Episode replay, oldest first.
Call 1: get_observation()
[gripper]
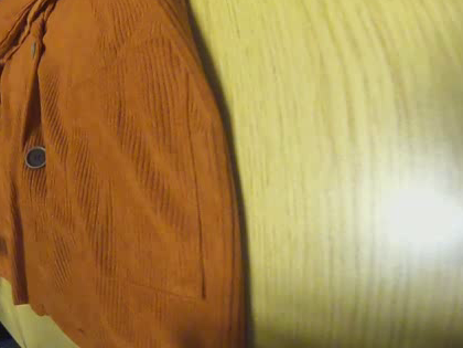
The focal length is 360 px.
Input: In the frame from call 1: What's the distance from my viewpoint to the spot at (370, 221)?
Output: About 10.4 cm.
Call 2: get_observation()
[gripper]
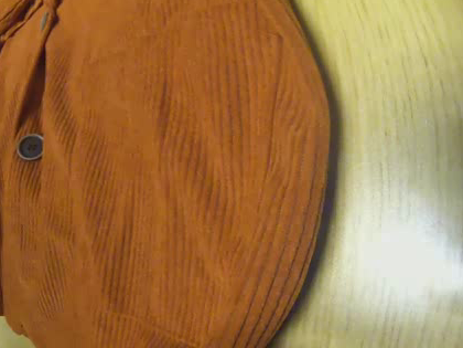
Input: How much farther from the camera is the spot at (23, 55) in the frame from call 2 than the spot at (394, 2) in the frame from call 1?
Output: 16.6 cm.
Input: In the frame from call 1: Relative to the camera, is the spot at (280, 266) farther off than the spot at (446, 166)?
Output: Yes.
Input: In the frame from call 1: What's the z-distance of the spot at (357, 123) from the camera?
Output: About 10.7 cm.
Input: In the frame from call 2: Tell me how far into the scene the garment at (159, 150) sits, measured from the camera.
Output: About 12.7 cm.
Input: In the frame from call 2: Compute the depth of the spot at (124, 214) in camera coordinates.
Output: About 14.0 cm.
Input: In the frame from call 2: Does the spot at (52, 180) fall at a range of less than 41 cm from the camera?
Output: Yes.
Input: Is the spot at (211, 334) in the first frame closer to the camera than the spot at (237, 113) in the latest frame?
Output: No.
